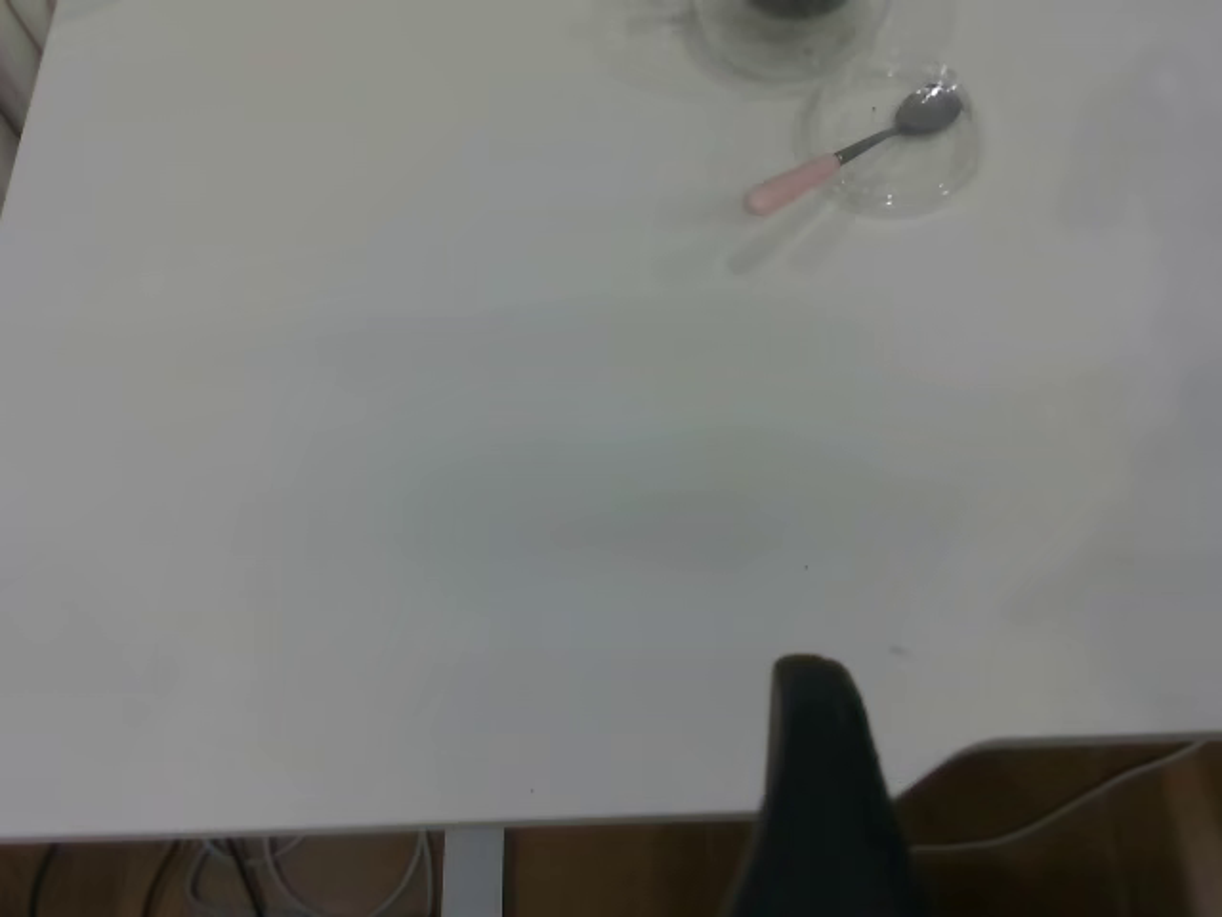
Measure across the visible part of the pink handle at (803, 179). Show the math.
Physical span ≈ 5.2 cm
Opposite edges: (747, 208), (839, 162)
Apparent span = √((839 − 747)² + (208 − 162)²) = 103 px
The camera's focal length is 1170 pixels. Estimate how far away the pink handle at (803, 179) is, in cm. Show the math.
Distance from the camera = focal length × physical span ÷ apparent span = 1170 × 5.2 ÷ 103 = 59.1 cm
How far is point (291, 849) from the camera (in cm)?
120.2
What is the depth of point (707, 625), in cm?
47.7
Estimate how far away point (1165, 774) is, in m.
1.201
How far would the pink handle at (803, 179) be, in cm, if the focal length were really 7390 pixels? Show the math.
Distance from the camera = focal length × physical span ÷ apparent span = 7390 × 5.2 ÷ 103 = 373.1 cm
